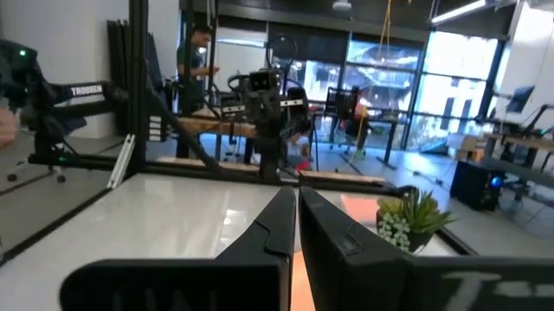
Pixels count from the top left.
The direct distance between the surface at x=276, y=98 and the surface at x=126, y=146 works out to 0.41 m.
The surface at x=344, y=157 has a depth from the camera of 4.16 m.
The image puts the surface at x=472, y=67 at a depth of 4.36 m.
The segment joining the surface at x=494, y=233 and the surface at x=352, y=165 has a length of 1.72 m.
